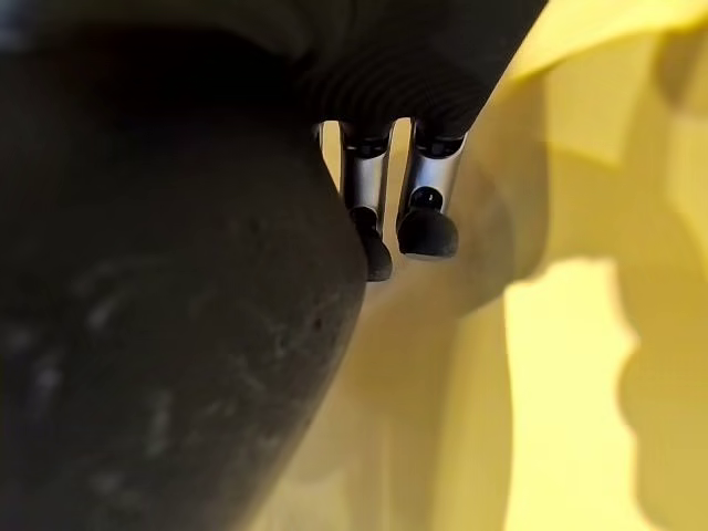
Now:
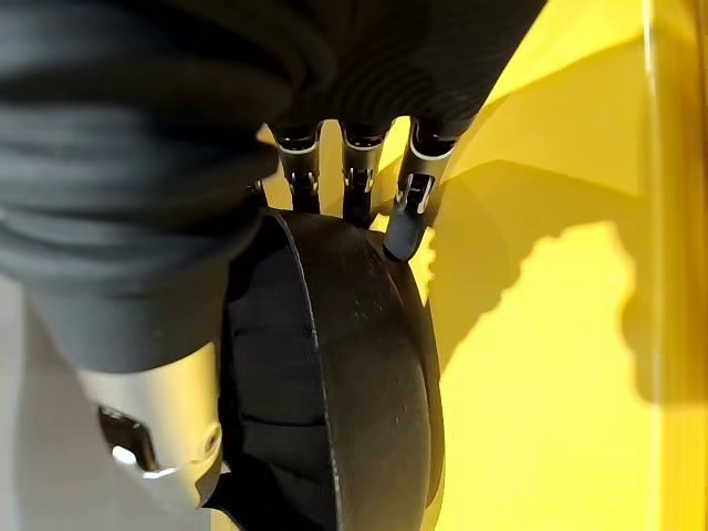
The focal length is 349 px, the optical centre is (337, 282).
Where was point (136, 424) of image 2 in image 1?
moved
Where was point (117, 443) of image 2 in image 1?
on the gripper
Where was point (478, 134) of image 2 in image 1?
[661, 110]
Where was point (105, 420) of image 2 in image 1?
on the gripper
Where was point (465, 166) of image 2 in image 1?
[629, 158]
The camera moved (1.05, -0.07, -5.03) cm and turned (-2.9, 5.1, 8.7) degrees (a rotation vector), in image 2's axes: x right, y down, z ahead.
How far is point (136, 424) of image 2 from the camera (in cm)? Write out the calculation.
In image 1: it moved, so can't triangulate
Estimated depth: about 7.2 cm
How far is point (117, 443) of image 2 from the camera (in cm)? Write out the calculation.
In image 1: it moves with the camera, so can't triangulate
Estimated depth: about 7.5 cm
